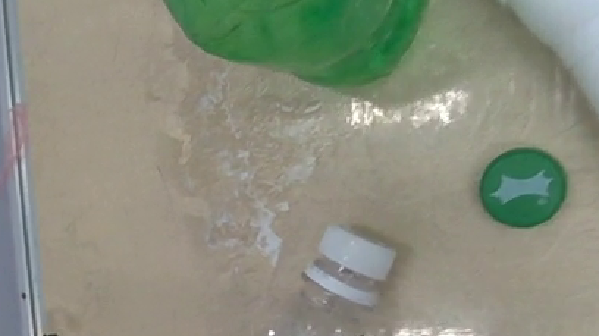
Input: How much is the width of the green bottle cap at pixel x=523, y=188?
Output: About 0.028 m.
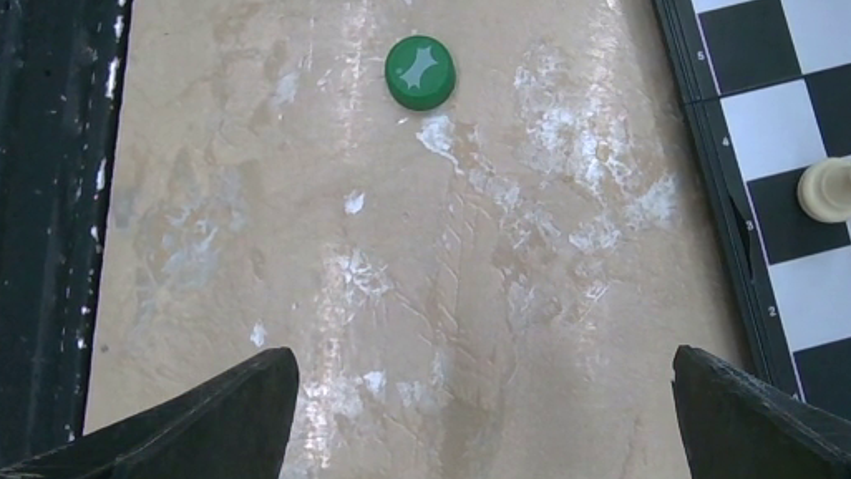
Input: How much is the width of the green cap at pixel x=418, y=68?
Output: About 0.029 m.
